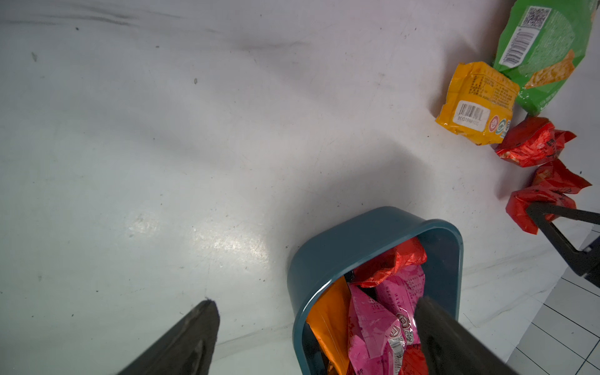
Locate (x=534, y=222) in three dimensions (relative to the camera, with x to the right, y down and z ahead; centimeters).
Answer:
(28.6, 4.1, 26.1)

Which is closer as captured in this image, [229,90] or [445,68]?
[229,90]

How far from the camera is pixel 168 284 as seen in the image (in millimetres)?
163

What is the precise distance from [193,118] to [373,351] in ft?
0.698

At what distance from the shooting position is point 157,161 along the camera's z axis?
5.38 inches

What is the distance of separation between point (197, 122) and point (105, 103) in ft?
0.156

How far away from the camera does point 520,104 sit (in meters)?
0.235

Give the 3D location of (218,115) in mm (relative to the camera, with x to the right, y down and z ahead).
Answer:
(-58, -46, 142)

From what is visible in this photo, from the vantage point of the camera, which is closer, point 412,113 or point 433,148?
point 412,113

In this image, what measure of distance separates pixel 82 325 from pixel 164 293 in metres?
0.052

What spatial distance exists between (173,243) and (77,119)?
0.089 meters

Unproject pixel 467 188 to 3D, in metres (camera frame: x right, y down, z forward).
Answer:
(0.208, 0.002, 0.269)

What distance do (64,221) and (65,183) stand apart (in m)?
0.023

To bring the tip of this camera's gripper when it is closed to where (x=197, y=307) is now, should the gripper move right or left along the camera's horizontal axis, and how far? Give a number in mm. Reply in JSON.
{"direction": "left", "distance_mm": 44}

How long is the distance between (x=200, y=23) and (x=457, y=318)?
0.325 metres

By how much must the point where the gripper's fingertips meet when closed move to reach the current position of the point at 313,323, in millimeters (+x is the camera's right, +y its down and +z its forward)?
(7, 56, 79)

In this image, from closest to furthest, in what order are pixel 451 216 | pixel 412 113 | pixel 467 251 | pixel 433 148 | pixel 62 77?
pixel 62 77
pixel 412 113
pixel 433 148
pixel 451 216
pixel 467 251

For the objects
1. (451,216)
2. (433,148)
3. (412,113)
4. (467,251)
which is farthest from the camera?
(467,251)

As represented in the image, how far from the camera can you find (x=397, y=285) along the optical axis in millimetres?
207

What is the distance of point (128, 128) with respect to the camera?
12.6 centimetres

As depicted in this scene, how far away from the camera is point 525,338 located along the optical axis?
22.19 inches

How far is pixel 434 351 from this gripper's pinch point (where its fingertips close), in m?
0.052

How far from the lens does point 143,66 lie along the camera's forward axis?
0.121m

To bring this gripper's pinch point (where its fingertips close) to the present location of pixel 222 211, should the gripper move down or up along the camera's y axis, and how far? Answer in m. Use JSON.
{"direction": "up", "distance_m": 0.033}

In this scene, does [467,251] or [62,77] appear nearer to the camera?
[62,77]

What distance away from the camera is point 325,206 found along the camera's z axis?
0.196m

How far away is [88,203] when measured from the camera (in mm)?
130
